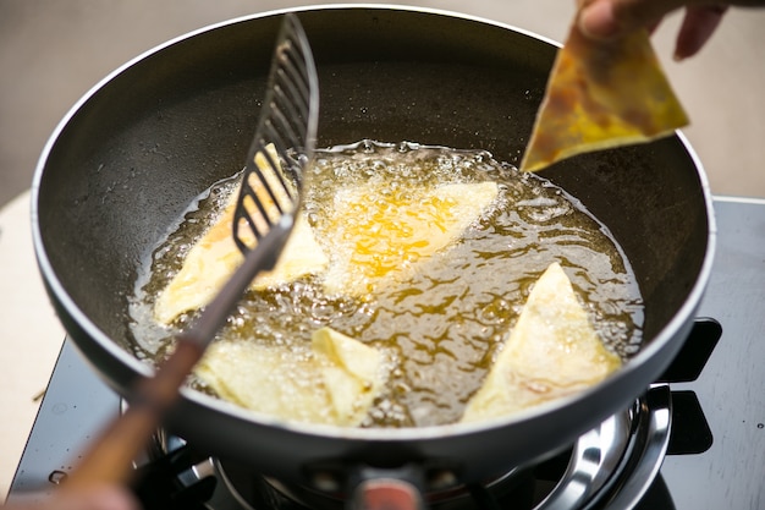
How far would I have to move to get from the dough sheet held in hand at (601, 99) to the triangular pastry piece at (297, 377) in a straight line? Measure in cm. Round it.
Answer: Roughly 19 cm in a straight line.
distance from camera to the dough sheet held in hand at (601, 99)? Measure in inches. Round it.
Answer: Close to 22 in.
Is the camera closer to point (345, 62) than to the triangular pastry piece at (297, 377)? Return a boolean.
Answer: false
